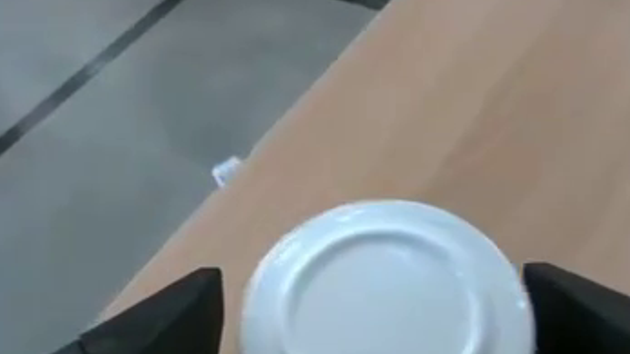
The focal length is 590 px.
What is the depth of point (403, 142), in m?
0.252
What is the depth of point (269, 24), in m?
2.040
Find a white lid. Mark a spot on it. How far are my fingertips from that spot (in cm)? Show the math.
Where the fingertips would meet: at (367, 291), depth ≈ 11.0 cm
White lid: at (387, 322), depth ≈ 8.6 cm
Ahead = object depth - fingertip depth = 8.6 - 11.0 = -2.4 cm
Right of the fingertips ≈ 0.1 cm
Down from the fingertips ≈ 0.1 cm
Distance = √(ahead² + right² + down²) = √((-2.4)² + 0.1² + 0.1²) = 2.4 cm
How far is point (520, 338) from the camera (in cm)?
8.5
